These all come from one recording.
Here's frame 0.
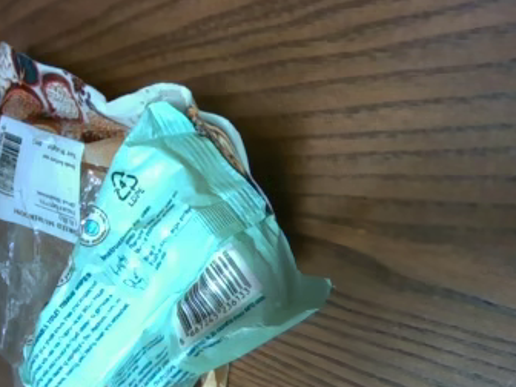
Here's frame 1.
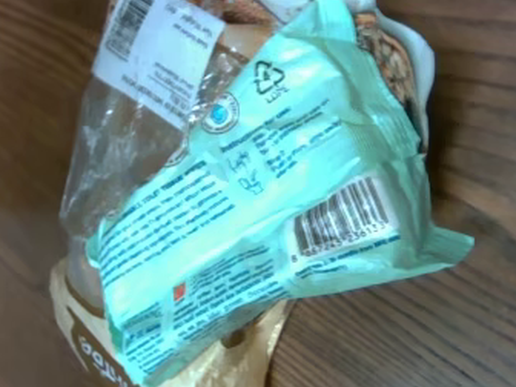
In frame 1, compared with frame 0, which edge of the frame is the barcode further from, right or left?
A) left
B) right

A) left

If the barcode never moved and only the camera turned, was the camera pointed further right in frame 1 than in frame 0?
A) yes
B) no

B) no

